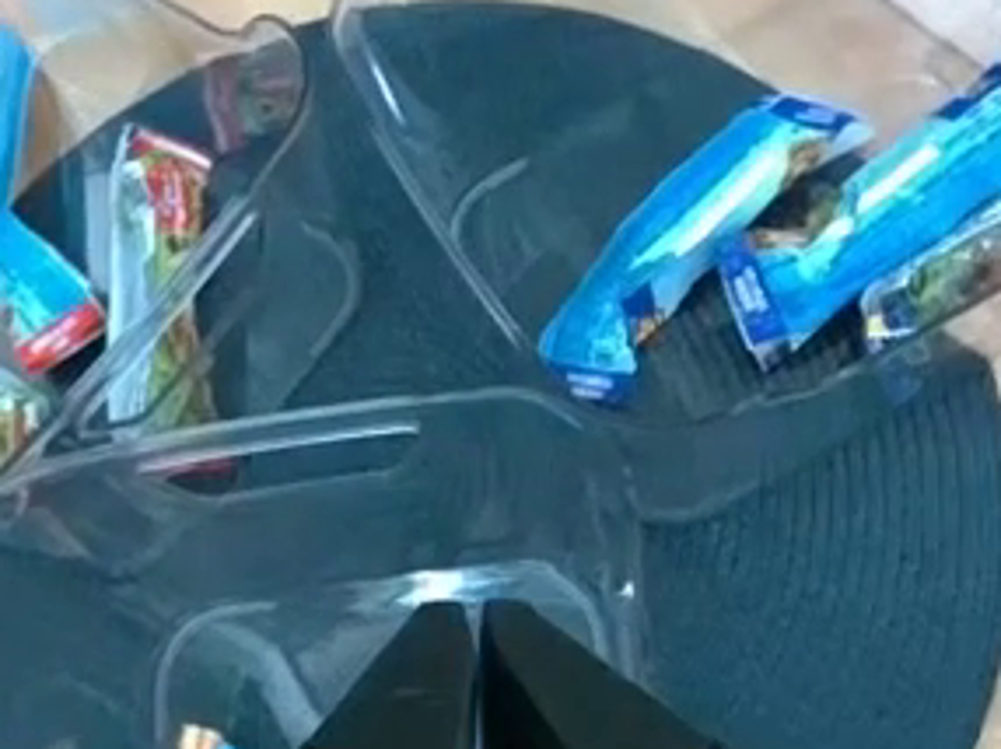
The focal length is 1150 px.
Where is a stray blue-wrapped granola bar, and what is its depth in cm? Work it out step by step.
Location: (995, 134)
Edges: (879, 160), (935, 244)
Size in pixels = √((935 − 879)² + (244 − 160)²) = 101 px
Physical size ≈ 3.1 cm
Depth = focal length × physical size / size in pixels = 1150 × 3.1 / 101 = 35.3 cm
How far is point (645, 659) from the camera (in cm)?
33.3
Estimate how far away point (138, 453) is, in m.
0.281
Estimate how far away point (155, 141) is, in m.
0.416
